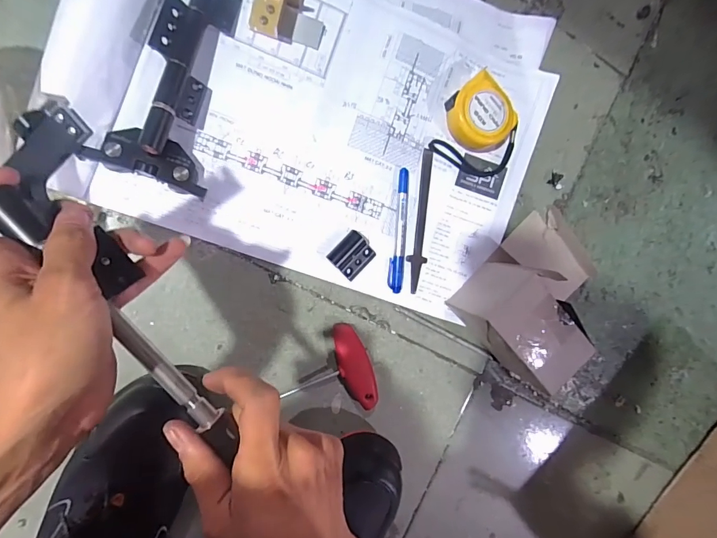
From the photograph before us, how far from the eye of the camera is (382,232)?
0.443 metres

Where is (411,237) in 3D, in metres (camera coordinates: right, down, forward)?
(0.057, -0.034, 0.451)

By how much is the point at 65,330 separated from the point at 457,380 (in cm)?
39.4

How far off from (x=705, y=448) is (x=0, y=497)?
2.330 ft

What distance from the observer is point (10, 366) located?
17.6 centimetres

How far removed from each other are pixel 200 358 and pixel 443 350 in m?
0.260

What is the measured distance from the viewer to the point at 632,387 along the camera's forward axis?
0.529 meters

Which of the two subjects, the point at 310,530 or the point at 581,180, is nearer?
the point at 310,530

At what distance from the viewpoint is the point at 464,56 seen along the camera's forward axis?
0.440m

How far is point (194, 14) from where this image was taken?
36.9cm

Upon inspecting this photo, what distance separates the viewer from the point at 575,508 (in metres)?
0.517

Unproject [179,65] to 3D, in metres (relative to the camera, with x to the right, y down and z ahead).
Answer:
(-0.156, -0.177, 0.363)

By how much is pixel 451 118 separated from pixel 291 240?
0.676 feet

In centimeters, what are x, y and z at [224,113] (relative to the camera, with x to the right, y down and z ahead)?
(-12.8, -14.8, 39.8)

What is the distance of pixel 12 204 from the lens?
22.2cm

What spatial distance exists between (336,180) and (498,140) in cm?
17.2

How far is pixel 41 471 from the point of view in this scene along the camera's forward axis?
0.193 m

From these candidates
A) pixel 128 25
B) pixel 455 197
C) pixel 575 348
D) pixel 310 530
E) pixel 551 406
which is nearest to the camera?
pixel 310 530

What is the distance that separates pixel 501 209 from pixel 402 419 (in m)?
0.258

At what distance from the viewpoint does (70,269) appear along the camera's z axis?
0.652 ft

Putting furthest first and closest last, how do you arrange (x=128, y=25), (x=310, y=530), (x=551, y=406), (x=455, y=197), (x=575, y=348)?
(x=551, y=406)
(x=455, y=197)
(x=575, y=348)
(x=128, y=25)
(x=310, y=530)

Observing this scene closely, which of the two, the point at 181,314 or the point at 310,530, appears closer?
the point at 310,530
